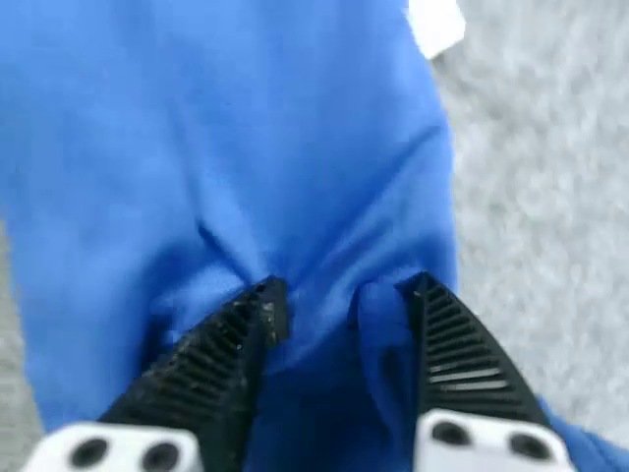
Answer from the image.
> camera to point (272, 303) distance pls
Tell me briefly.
That's 12.0 centimetres.
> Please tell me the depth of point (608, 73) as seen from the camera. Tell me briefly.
I'd say 12.2 centimetres.
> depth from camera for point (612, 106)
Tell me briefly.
I'd say 12.6 centimetres.
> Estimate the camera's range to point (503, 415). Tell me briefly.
It's 8.1 centimetres away.
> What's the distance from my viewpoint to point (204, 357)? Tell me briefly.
Roughly 9.8 centimetres from the viewpoint.
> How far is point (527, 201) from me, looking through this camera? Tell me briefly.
Its depth is about 13.4 centimetres.
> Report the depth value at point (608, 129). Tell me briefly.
Approximately 12.8 centimetres.
